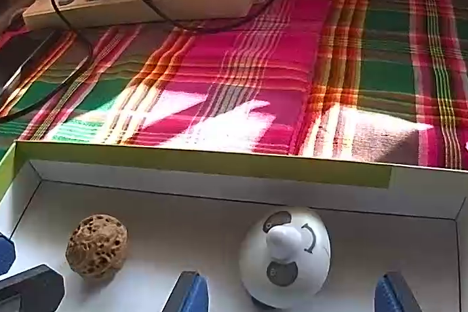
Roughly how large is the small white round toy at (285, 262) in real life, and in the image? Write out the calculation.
Real span ≈ 4.1 cm
Edges: (285, 209), (285, 307)
Span in the image = 307 − 209 = 98 px
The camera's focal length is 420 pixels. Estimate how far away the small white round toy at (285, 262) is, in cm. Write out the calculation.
Distance from the camera = focal length × real span ÷ span in the image = 420 × 4.1 ÷ 98 = 17.6 cm
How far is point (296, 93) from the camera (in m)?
0.261
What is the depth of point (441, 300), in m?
0.164
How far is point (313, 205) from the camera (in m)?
0.197
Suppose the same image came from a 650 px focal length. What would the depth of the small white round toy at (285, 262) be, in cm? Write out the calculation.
Distance from the camera = focal length × real span ÷ span in the image = 650 × 4.1 ÷ 98 = 27.2 cm
